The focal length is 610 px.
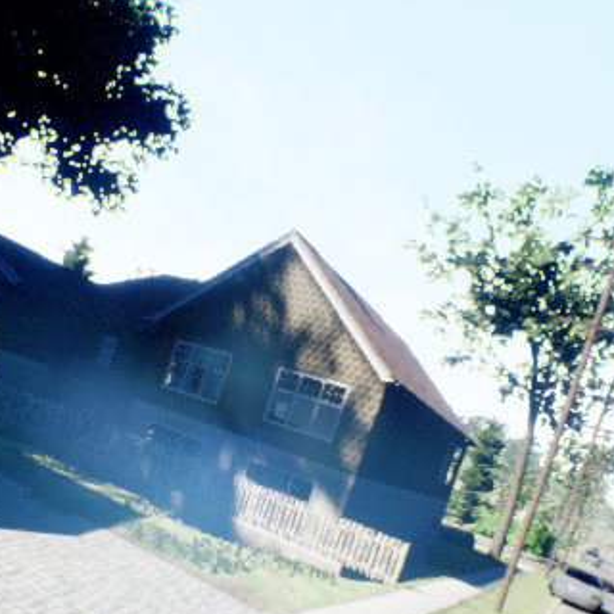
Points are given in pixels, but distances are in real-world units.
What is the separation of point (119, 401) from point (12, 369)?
5809mm

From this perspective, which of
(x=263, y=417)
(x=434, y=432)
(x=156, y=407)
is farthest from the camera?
(x=434, y=432)

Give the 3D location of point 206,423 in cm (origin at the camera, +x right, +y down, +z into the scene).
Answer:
(-396, 453, 2313)

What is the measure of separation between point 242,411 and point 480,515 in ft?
135

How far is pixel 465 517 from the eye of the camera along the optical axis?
5741 centimetres

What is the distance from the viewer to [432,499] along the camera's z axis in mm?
30081

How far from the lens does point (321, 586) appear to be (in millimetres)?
13429

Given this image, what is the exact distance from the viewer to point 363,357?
70.4 feet

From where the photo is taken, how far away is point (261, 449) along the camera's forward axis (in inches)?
858

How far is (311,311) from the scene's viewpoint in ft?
75.1

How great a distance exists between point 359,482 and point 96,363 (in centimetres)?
1851

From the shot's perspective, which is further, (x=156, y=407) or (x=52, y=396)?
(x=52, y=396)

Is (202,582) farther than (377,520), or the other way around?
(377,520)

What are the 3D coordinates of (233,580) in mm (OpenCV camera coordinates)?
(-1450, 5372, 11243)

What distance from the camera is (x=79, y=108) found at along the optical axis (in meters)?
36.1

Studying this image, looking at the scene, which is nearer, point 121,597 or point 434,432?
point 121,597

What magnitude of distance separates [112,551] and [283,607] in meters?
3.30

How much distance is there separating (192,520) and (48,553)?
34.9 feet

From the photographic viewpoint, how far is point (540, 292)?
1509 inches

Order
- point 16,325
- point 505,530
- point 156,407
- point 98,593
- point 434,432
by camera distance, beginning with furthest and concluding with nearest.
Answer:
point 505,530
point 16,325
point 434,432
point 156,407
point 98,593

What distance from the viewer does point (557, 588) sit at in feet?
86.1

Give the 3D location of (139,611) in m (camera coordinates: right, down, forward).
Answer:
(-2.37, 4.29, 7.86)

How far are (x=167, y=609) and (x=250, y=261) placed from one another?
1698 cm
